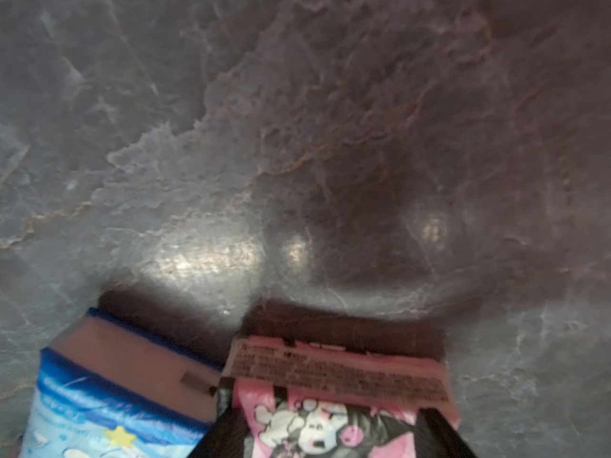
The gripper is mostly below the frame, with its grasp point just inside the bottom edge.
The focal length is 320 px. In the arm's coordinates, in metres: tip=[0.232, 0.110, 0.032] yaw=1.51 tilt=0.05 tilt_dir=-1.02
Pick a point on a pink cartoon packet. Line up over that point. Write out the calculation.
Pink cartoon packet: at (329, 405)
Going straight down, the gripper lands at: (327, 430)
Error right in the image ≈ 0.000 m
Error up in the image ≈ 0.009 m
Image right, in the arm's axes = (cos(yaw), sin(yaw)) = (cos(1.51), sin(1.51)) = (0.061, 0.998)
Image up, in the arm's axes = (-sin(yaw), cos(yaw)) = (-0.998, 0.061)
Move = error right × image right + error up × image up = 0.000 × (0.061, 0.998) + 0.009 × (-0.998, 0.061) = (-0.009, 0.001) m
New position = tip + move = (0.232, 0.110) + (-0.009, 0.001) = (0.223, 0.111) m
Distance to move = √((-0.009)² + 0.001²) = 0.009 m
Already lined up (within 0.02 m)? 0.009 < 0.02, so yes
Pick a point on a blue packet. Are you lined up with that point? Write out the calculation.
Blue packet: at (123, 397)
Going straight down, the gripper lands at: (327, 430)
Error right in the image ≈ -0.061 m
Error up in the image ≈ 0.009 m
Image right, in the arm's axes = (cos(yaw), sin(yaw)) = (cos(1.51), sin(1.51)) = (0.061, 0.998)
Image up, in the arm's axes = (-sin(yaw), cos(yaw)) = (-0.998, 0.061)
Move = error right × image right + error up × image up = -0.061 × (0.061, 0.998) + 0.009 × (-0.998, 0.061) = (-0.013, -0.060) m
New position = tip + move = (0.232, 0.110) + (-0.013, -0.060) = (0.219, 0.050) m
Distance to move = √((-0.013)² + (-0.060)²) = 0.061 m
Lined up (within 0.02 m)? 0.061 ≥ 0.02, so no
